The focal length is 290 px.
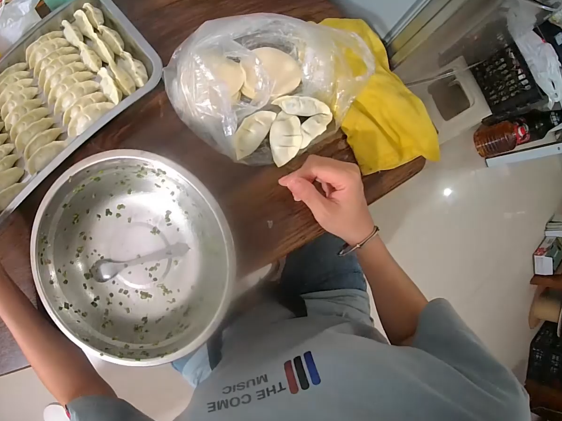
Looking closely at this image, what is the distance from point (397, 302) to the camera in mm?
351

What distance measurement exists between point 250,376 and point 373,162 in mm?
302

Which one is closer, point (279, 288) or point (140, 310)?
point (140, 310)

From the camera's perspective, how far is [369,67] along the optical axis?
0.923ft

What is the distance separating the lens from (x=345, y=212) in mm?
323

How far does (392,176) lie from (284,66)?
0.216 metres

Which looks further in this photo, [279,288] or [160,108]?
[279,288]

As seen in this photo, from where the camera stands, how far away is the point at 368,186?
15.59 inches

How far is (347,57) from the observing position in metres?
0.300

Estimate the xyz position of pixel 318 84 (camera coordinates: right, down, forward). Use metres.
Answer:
(0.053, -0.164, 0.352)

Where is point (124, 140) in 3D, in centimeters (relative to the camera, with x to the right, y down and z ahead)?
(-20.2, -9.2, 32.8)

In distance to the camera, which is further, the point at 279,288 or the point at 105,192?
the point at 279,288

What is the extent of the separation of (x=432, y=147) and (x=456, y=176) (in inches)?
46.49

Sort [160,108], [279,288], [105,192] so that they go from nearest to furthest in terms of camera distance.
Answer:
[105,192] → [160,108] → [279,288]

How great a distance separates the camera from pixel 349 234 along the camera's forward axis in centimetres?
33.7

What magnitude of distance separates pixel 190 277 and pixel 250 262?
3.51 inches

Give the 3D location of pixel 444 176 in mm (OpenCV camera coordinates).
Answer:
(827, -158, 1278)

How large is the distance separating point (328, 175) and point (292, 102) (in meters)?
0.108

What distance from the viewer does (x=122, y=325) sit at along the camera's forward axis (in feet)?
0.963

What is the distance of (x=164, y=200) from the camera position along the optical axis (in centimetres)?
33.3

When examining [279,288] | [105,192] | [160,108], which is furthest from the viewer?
[279,288]

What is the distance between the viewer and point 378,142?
1.237 ft

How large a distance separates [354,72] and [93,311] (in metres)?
0.432
